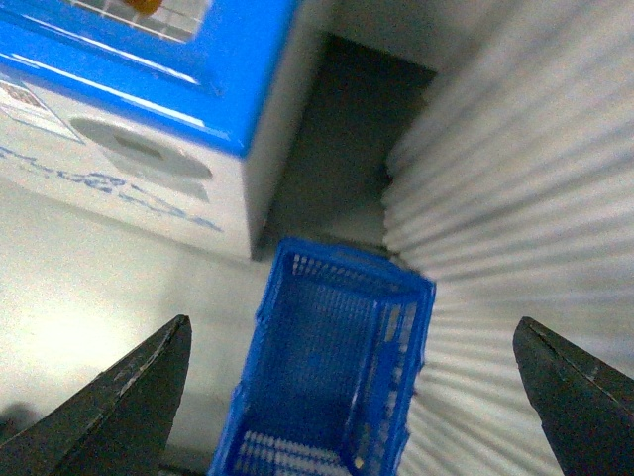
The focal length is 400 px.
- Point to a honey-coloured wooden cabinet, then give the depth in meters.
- No honey-coloured wooden cabinet in view, so I can't say.
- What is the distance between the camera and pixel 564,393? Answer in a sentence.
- The estimated depth of pixel 564,393 from the camera is 0.081 meters.
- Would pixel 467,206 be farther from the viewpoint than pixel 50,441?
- Yep
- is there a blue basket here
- Yep
